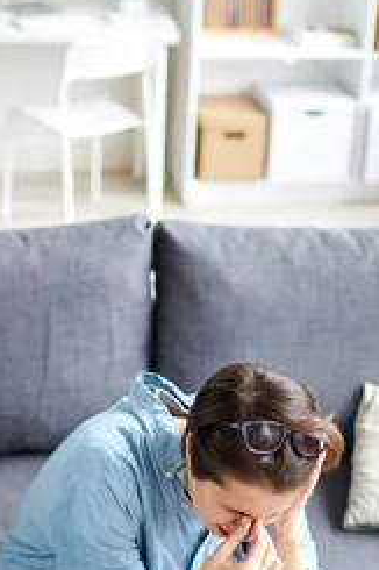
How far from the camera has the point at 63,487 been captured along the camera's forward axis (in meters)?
1.89

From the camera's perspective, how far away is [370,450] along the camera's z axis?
96.2 inches

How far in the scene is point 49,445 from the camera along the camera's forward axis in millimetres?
2536

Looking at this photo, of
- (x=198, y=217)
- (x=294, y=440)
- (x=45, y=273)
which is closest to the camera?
(x=294, y=440)

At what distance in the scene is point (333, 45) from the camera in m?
4.94

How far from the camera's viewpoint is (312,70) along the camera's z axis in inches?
207

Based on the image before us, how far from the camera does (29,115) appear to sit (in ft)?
14.7

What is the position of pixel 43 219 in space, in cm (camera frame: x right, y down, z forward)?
(-52, -23, 484)

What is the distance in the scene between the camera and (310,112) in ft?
16.3

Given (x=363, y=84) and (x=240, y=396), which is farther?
(x=363, y=84)

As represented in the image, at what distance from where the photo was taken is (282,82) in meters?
5.25

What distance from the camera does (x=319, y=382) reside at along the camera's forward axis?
8.36ft

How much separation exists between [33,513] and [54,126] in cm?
253

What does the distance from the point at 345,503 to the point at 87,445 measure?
73 cm

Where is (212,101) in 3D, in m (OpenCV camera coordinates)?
(0.08, -0.68, 5.17)

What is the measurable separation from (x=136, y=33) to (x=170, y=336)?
2356 mm

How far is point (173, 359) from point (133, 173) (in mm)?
2853

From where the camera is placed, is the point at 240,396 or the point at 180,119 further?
the point at 180,119

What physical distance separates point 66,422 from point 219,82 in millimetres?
2958

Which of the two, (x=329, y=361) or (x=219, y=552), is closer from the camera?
(x=219, y=552)

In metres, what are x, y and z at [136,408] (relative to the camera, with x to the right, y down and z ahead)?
(-0.08, 0.18, 2.02)

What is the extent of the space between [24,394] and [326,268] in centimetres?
61

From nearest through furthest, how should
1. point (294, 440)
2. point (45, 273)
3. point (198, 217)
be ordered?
point (294, 440)
point (45, 273)
point (198, 217)
